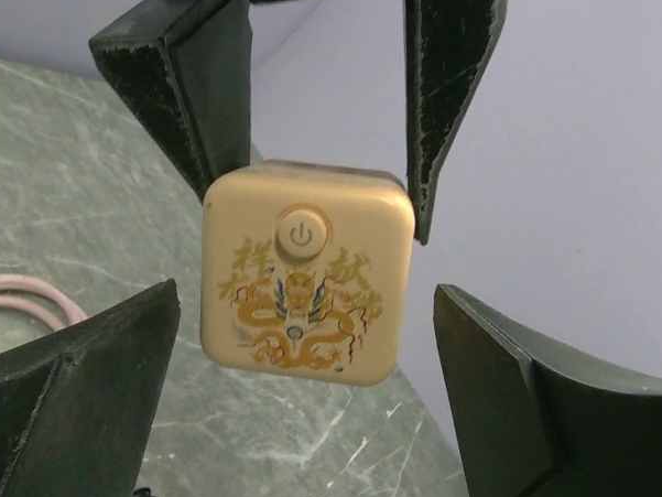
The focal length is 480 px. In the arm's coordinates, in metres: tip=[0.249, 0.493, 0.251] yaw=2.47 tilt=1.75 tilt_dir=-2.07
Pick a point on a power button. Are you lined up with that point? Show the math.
Power button: pixel (301, 227)
Going straight down, the gripper lands at: (306, 295)
Offset right in the image ≈ -0.023 m
Offset up in the image ≈ -0.010 m (measured in the arm's xy plane; from this camera angle, the point appears above the landing spot)
Image right, in the arm's axes = (cos(yaw), sin(yaw)) = (cos(2.47), sin(2.47)) = (-0.783, 0.622)
Image up, in the arm's axes = (-sin(yaw), cos(yaw)) = (-0.622, -0.783)
Move = offset right · image right + offset up · image up = -0.023 · (-0.783, 0.622) + (-0.010) · (-0.622, -0.783) = (0.024, -0.006) m
New position = tip + move = (0.249, 0.493) + (0.024, -0.006) = (0.273, 0.487) m
Distance to move = √(0.024² + (-0.006)²) = 0.025 m
Lined up (within 0.02 m)? 0.025 ≥ 0.02, so no
